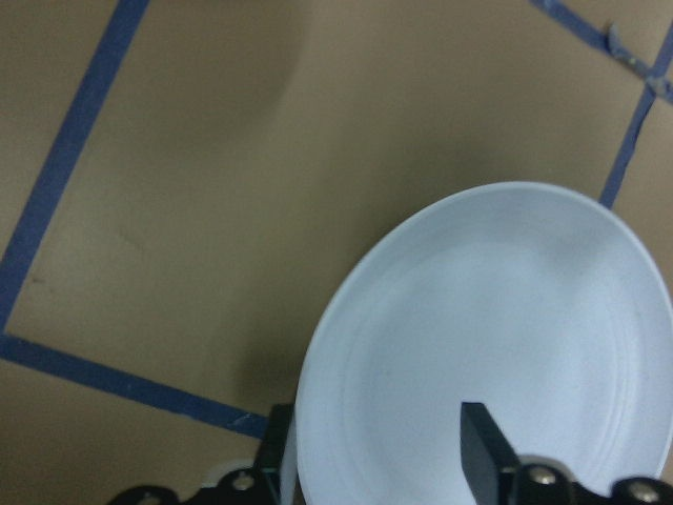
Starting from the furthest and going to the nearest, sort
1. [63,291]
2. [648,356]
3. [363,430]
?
[648,356] → [363,430] → [63,291]

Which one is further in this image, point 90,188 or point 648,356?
point 648,356

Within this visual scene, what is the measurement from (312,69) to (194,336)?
126 millimetres

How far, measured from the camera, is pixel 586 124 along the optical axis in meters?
0.256

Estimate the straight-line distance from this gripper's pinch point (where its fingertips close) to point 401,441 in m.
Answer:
0.083

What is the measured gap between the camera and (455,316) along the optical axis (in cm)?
23.9

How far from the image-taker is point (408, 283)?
22.9cm

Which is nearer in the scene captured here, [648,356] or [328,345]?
[328,345]

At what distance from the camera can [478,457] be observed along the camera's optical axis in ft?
0.438

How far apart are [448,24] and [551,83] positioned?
0.063 meters

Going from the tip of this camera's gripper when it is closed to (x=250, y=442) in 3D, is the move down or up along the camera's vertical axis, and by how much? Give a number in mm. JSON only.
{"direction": "down", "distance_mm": 26}

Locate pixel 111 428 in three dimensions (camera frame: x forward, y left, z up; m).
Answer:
(0.199, 0.093, -0.071)

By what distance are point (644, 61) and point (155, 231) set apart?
26.7 centimetres

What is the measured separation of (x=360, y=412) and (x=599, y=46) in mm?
224

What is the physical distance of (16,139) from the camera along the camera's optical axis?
0.183 m

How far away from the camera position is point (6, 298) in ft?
0.610

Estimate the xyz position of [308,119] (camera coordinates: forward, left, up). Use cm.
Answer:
(21.4, 1.3, 5.9)

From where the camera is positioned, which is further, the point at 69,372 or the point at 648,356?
the point at 648,356

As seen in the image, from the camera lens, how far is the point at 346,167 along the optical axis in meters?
0.220

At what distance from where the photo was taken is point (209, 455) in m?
0.211

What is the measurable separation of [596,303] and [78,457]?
25.4 cm

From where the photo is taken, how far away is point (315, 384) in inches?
8.08

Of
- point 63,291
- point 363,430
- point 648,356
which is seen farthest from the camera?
point 648,356

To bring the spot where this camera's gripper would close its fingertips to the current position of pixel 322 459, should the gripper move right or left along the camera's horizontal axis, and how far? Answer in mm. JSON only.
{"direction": "left", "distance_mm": 20}

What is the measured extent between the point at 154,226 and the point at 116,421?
0.267 ft

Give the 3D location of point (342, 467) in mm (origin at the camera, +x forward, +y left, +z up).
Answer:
(219, -1, -96)

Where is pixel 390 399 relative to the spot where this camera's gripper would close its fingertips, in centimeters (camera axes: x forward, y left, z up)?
(7.1, -1.2, -1.1)
